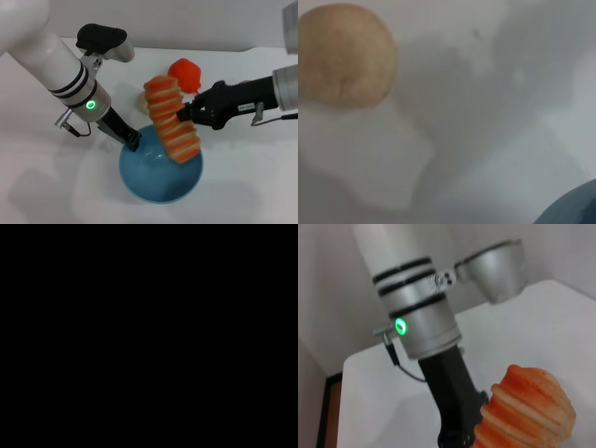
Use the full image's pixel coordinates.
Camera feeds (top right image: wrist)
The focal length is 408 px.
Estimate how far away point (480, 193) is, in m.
0.266
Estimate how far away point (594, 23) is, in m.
0.327
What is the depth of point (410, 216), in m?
0.248
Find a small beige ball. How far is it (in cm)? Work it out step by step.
Location: (344, 55)
Endpoints: (342, 3), (342, 107)
Span in the image = 107 - 3 = 104 px
Real span ~ 5.6 cm
Depth = focal length * real span / span in the image = 408 * 5.6 / 104 = 22.0 cm
